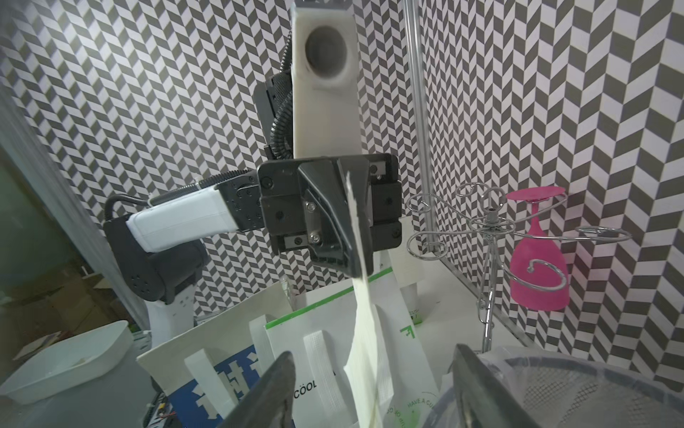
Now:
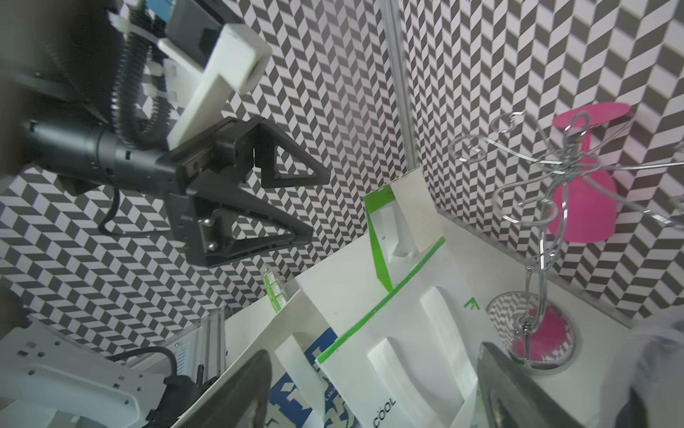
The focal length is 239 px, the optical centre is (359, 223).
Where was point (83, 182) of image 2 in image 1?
moved
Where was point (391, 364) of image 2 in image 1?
[319, 351]
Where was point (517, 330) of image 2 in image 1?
hidden
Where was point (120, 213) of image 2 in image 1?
hidden
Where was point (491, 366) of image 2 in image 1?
on the gripper
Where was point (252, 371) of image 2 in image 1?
on the gripper
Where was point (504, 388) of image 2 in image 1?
on the gripper
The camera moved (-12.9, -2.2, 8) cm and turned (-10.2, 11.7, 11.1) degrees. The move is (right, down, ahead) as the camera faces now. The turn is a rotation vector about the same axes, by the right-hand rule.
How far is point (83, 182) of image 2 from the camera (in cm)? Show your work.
Same point in image 1: it moved, so can't triangulate
Depth by eye ≈ 19.6 cm
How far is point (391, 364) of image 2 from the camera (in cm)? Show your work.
Same point in image 1: (319, 351)
Lens distortion: small, but non-square pixels can throw off triangulation
Depth by eye ≈ 25.6 cm
